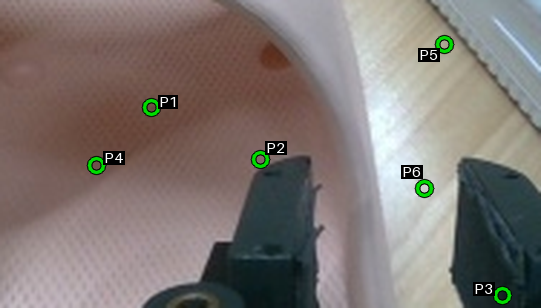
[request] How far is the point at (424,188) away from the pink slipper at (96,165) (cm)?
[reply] approx 8.8 centimeters
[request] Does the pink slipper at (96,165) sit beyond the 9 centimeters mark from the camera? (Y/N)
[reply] Y
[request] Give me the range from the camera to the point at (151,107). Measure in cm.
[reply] Maybe 17.7 centimeters.
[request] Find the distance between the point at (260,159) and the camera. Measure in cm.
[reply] About 17.0 centimeters.
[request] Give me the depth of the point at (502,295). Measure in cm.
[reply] Maybe 8.4 centimeters.
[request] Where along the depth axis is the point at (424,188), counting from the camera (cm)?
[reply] The camera is 16.8 centimeters from the point at (424,188).
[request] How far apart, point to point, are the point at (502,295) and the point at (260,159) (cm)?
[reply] Around 9.5 centimeters, point to point.
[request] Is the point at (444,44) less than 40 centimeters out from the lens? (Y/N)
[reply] Y
